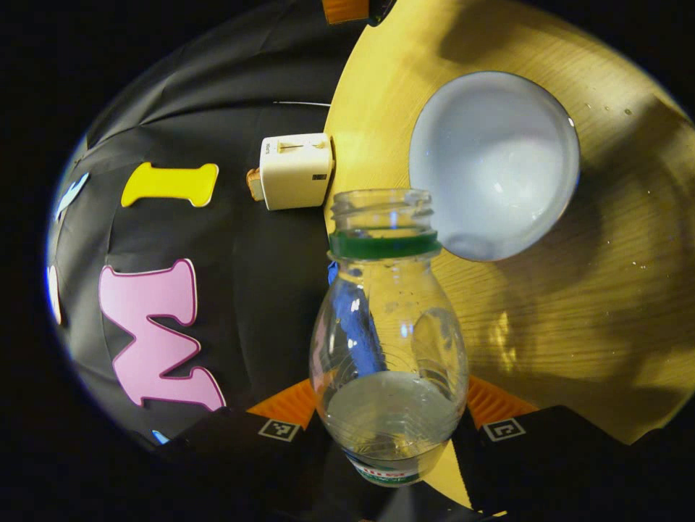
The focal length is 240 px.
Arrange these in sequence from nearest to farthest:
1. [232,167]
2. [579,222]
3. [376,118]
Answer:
[579,222]
[376,118]
[232,167]

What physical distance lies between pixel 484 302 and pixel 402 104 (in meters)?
0.237

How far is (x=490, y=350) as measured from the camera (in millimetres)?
139

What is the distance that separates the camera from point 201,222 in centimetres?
48.1

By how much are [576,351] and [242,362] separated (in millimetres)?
501

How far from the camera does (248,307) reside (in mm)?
449

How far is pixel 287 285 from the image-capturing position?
0.502 metres

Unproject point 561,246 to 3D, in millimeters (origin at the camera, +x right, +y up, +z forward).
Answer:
(107, 10, 80)

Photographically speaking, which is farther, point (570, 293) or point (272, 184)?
point (272, 184)

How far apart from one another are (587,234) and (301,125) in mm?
830

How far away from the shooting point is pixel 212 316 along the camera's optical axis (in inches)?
16.21

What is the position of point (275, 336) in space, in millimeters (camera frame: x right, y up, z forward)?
(-154, -171, 440)

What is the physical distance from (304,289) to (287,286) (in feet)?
0.131

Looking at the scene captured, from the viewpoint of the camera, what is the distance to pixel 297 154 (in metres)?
0.425

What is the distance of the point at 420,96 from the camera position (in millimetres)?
160

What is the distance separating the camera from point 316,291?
1.707 ft

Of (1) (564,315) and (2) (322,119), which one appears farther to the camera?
(2) (322,119)

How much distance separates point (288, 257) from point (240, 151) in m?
0.418

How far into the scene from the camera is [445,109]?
8.1 cm

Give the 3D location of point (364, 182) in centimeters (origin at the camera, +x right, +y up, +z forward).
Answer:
(2.1, 12.9, 31.8)

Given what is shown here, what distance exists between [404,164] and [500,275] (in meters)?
0.158

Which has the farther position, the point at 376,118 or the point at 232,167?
the point at 232,167

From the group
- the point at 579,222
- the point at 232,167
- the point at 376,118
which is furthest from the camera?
the point at 232,167
